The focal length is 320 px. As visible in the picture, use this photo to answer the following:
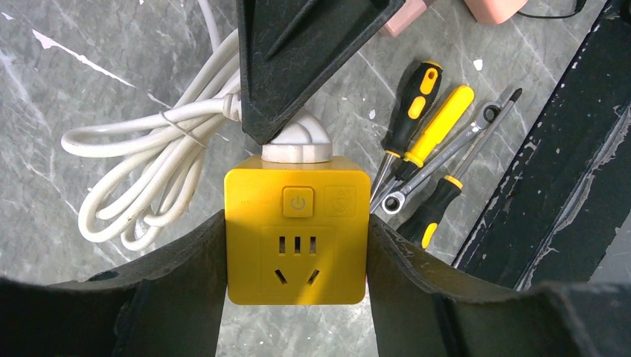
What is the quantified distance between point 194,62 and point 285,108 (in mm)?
191

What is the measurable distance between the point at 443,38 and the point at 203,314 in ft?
0.96

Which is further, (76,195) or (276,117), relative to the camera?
(76,195)

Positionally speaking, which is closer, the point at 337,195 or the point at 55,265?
the point at 337,195

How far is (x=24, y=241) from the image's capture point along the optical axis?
28.9 centimetres

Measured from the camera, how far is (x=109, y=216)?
169mm

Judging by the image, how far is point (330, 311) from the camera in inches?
11.72

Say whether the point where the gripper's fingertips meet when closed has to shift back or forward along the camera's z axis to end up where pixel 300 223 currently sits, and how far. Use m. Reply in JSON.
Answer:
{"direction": "back", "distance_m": 0.021}

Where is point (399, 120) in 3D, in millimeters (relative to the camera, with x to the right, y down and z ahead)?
(73, -52, 275)

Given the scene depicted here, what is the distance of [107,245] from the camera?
0.953 feet

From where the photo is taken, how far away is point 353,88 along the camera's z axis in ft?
0.94

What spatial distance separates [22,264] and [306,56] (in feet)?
1.10

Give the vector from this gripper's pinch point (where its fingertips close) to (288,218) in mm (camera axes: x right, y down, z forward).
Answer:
(-4, -2, -21)

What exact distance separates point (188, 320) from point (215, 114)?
112 millimetres

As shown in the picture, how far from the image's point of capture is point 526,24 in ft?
0.94

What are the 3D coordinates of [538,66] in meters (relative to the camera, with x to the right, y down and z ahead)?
(0.204, -0.104, 0.290)

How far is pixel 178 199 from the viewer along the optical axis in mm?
177

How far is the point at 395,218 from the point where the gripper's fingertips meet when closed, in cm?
16.5

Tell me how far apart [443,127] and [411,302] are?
0.752ft

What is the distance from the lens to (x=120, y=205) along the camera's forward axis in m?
0.17

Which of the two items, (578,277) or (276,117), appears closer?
(276,117)

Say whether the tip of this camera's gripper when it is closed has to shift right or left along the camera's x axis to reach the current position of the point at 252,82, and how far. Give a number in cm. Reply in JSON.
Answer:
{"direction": "left", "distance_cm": 2.0}

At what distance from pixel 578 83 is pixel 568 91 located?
0.46 inches

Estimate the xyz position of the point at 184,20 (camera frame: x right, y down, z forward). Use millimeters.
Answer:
(-115, -142, 282)

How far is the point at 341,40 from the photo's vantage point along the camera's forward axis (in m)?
0.12
